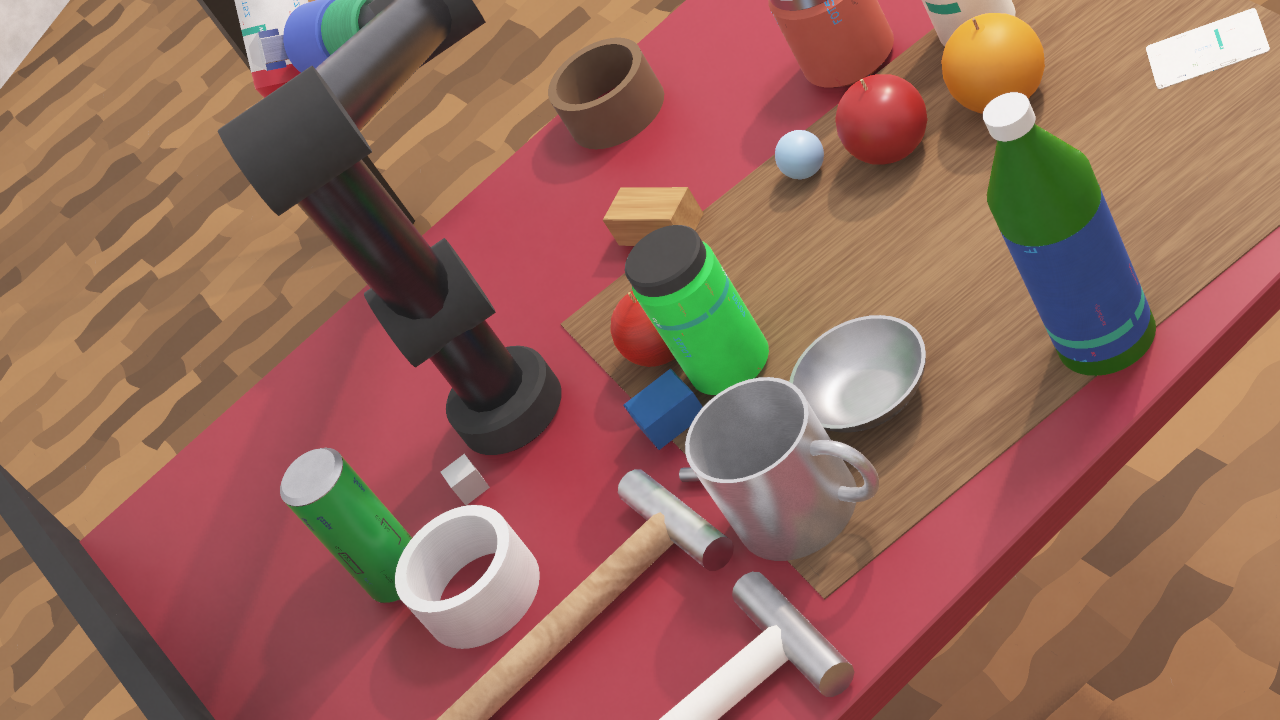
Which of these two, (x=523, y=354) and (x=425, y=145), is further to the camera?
(x=425, y=145)

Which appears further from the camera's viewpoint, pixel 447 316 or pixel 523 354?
pixel 523 354

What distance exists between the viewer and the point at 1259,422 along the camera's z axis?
212.0 centimetres

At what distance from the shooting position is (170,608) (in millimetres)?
1690

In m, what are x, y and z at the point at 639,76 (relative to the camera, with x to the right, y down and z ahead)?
(0.000, -0.249, 1.814)

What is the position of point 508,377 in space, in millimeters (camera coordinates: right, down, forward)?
(-102, 14, 1612)

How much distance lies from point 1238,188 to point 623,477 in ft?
1.597

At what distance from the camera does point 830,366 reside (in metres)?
1.516

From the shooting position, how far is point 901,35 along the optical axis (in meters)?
1.759

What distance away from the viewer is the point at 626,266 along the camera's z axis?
4.940ft

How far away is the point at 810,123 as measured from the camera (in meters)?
1.735

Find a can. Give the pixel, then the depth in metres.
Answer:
(347, 519), 1.509 metres

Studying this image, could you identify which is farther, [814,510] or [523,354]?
[523,354]

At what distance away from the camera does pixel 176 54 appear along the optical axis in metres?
3.693

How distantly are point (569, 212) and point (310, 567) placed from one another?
38.8 centimetres

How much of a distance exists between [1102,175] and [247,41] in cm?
83.4

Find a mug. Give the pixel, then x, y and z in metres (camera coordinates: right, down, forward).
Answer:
(786,491), at (0.098, 0.088, 1.380)

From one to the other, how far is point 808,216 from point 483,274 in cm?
30.9

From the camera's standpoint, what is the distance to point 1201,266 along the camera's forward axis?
4.714 feet
